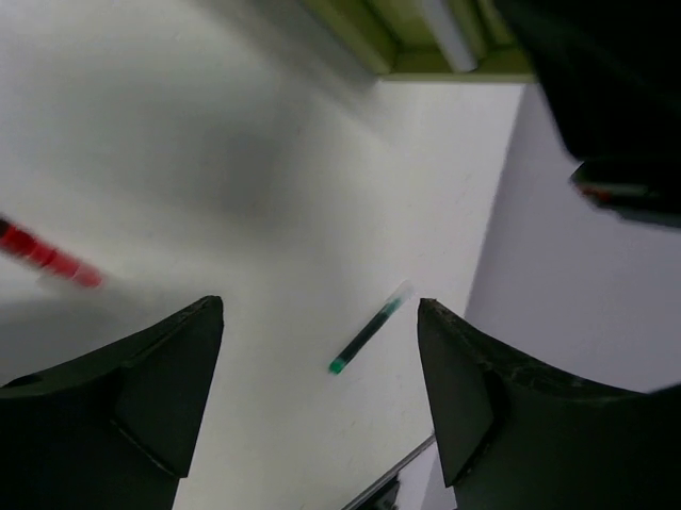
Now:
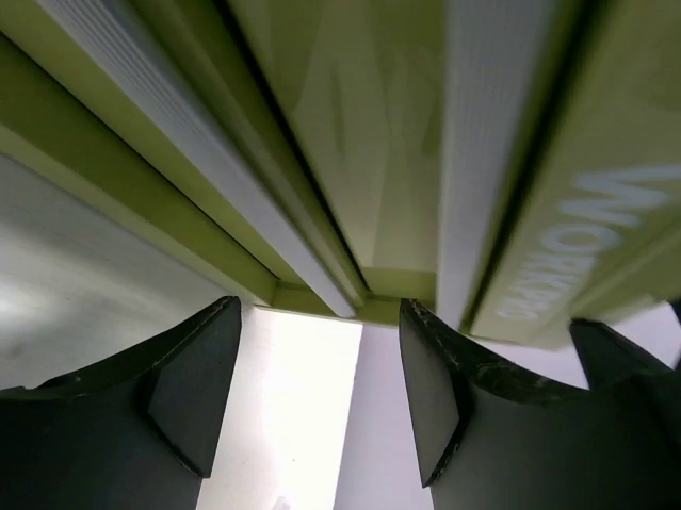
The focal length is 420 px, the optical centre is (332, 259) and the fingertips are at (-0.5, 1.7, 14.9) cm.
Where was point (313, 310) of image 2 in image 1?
[433, 70]
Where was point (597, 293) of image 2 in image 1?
out of view
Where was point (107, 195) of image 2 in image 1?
out of view
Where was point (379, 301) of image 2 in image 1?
[502, 52]
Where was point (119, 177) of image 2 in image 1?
out of view
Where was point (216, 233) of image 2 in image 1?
out of view
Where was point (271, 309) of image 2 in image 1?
[392, 76]
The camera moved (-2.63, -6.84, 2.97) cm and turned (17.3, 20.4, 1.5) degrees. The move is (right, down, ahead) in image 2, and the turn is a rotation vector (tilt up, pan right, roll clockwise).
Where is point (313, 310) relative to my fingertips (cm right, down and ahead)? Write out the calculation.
In image 1: (433, 70)
Lens distortion: small
With the camera's turn undone = (433, 70) rotated by (-17.3, -20.4, -1.5) degrees = (275, 211)
Disparity in y = 211 - 310 = -99 px
Pixels from centre = 211 - 259 = -48 px
Depth = (focal length * move down - pixels from centre * move ahead) / disparity = (420 * (-6.84) - (-48) * 2.97) / (-99) = (-2872.8 - (-142.56)) / (-99) = -2730.24 / (-99) = 27.6 cm
Right of the camera = (x - centre x) * depth / focal length = (313 - 332) * 27.6 / 420 = -1.2 cm
Down from the camera = (y - centre y) * depth / focal length = (310 - 259) * 27.6 / 420 = 3.4 cm
Offset = (right, down, depth) - fingertips = (-1.2, 3.4, 27.6) - (-0.5, 1.7, 14.9) = (-0.7, 1.7, 12.7) cm
Would closing now pinch that exact spot? no
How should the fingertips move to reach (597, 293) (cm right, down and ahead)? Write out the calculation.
In image 1: out of view, so can't triangulate
Depth ~ 14.2 cm
Right of the camera = (x - centre x) * depth / focal length = (597 - 332) * 14.2 / 420 = 9.0 cm
Down from the camera = (y - centre y) * depth / focal length = (293 - 259) * 14.2 / 420 = 1.1 cm
Offset = (right, down, depth) - fingertips = (9.0, 1.1, 14.2) - (-0.5, 1.7, 14.9) = (9.5, -0.6, -0.7) cm
Would closing now pinch that exact spot? no
